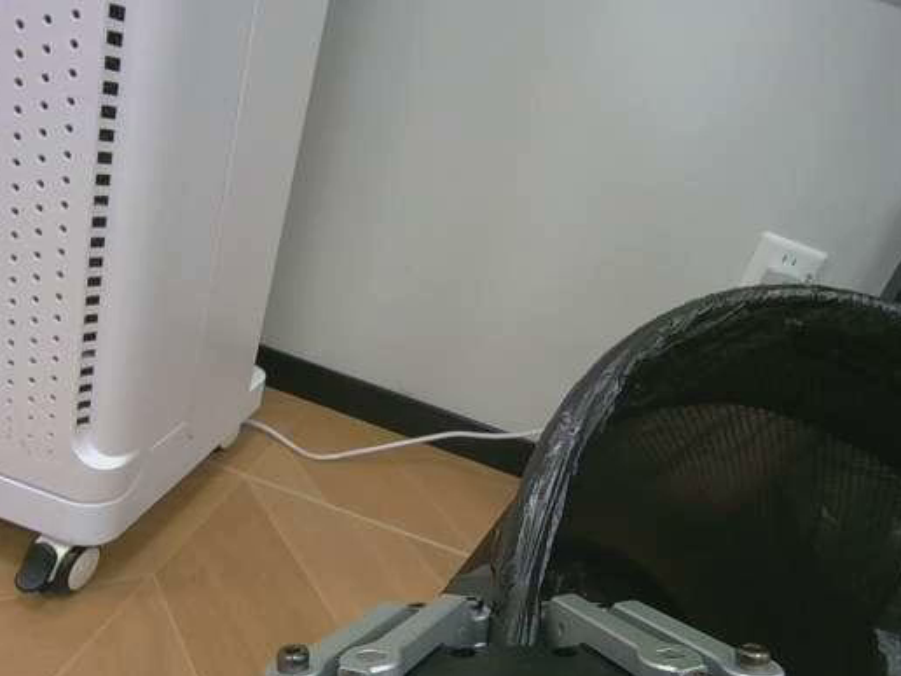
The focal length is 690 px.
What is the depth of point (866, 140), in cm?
78.2
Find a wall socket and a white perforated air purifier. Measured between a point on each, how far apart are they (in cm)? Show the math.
Wall socket: at (781, 261), depth ~ 83.6 cm
White perforated air purifier: at (98, 149), depth ~ 42.3 cm
Difference in the image plane ~ 61.4 cm
Depth difference = 83.6 - 42.3 = 41.3 cm
Straight-line distance = sqrt(difference in the image plane**2 + depth difference**2) = sqrt(61.4**2 + 41.3**2) = 74.0 cm
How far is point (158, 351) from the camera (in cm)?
52.9
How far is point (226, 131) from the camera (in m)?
0.511
